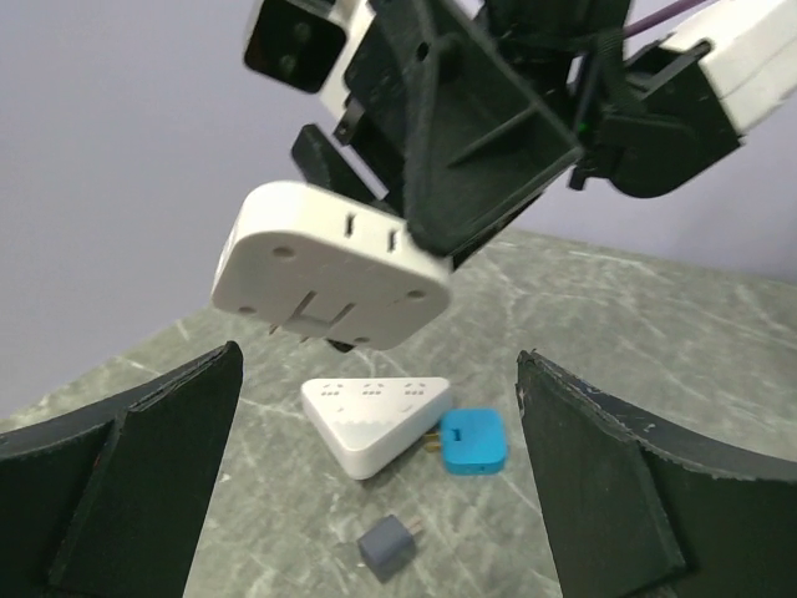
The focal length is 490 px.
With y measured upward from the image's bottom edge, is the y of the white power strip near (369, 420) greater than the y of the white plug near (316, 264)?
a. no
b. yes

a

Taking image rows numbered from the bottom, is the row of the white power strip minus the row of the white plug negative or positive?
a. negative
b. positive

a

